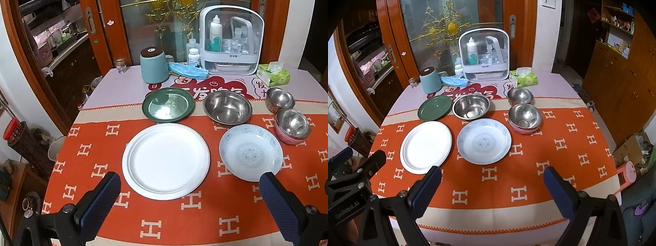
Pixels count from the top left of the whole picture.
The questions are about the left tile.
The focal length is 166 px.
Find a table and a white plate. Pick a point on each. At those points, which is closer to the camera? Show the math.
Table: at (189, 216), depth ≈ 33.0 cm
White plate: at (166, 160), depth ≈ 42.3 cm
Compare the depths: 33.0 < 42.3
Answer: table
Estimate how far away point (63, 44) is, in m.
1.12
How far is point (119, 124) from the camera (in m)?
0.52
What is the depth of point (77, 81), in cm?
138.1
